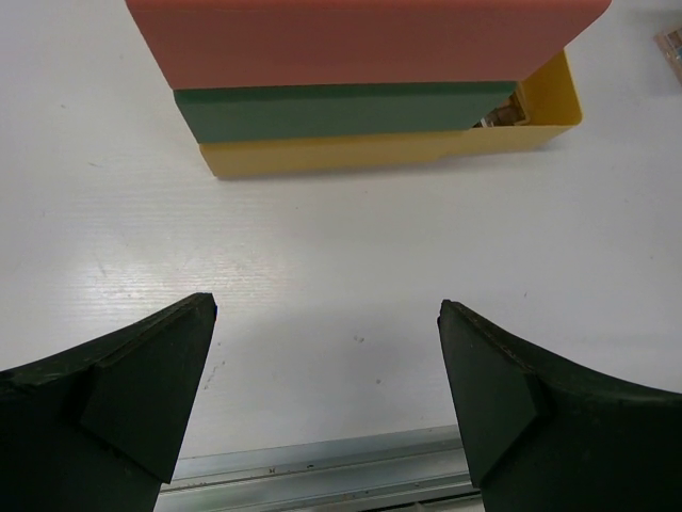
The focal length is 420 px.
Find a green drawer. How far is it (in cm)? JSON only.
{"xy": [363, 109], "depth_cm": 24.9}
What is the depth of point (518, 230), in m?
0.398
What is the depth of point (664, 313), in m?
0.413
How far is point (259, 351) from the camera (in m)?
0.350
